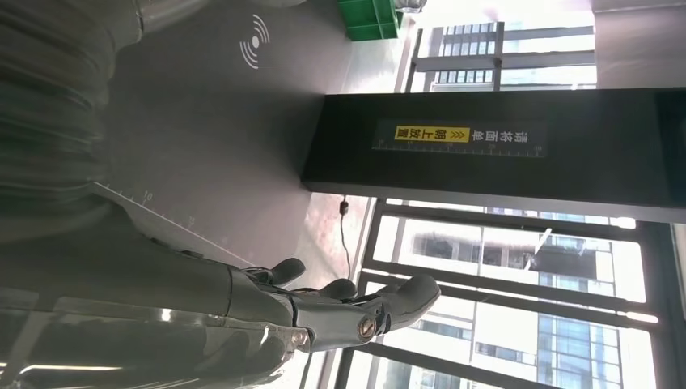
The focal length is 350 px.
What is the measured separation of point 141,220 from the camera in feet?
0.80

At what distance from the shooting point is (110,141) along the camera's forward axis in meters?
0.22
